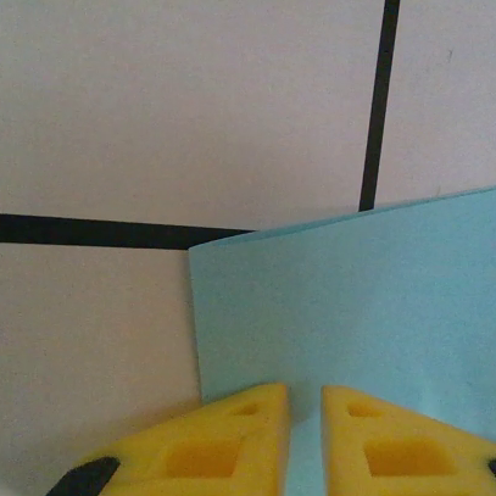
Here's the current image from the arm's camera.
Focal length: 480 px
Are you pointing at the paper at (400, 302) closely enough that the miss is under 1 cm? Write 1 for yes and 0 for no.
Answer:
0
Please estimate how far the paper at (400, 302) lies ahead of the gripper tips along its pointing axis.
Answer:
It's 21 mm.
